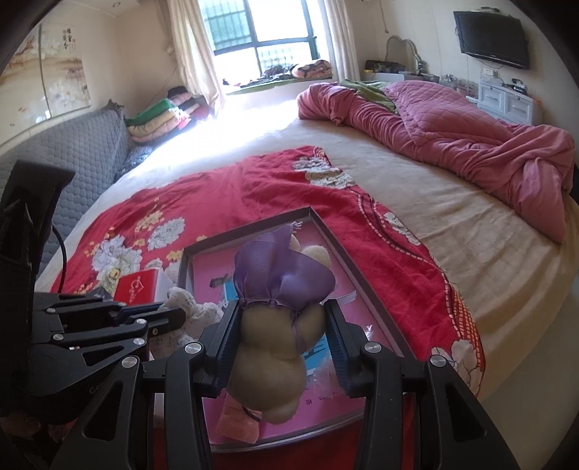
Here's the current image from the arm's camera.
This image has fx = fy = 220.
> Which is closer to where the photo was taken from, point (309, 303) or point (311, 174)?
Point (309, 303), I think.
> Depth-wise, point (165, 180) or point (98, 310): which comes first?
It looks like point (98, 310) is nearer.
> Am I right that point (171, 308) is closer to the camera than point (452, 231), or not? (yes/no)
Yes.
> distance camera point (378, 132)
Close to 62.9 cm.
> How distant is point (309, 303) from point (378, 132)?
Best guess: 72.8 cm.
